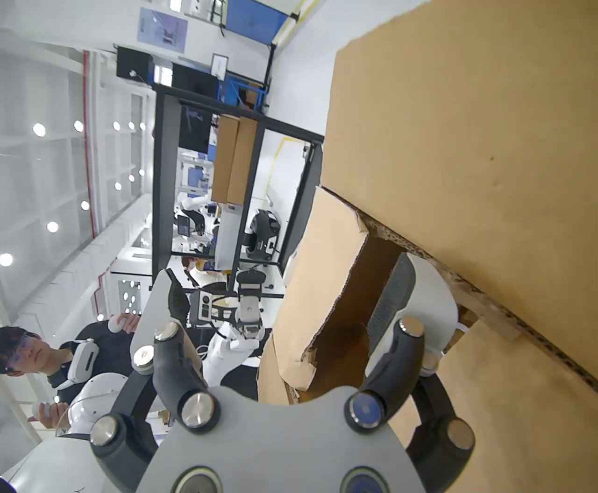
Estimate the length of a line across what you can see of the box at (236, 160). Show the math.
True span ≈ 12.6 cm
Endpoints: (215, 158), (250, 162)
Span in the image = √((250 - 215)² + (162 - 158)²) = 35 px
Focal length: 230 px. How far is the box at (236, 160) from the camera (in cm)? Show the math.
Depth = focal length × true span / span in the image = 230 × 12.6 / 35 = 82.8 cm
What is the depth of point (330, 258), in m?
0.204
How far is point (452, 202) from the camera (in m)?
0.100
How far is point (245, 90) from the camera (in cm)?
320.1
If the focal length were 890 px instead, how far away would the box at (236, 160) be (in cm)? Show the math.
Depth = focal length × true span / span in the image = 890 × 12.6 / 35 = 320.4 cm
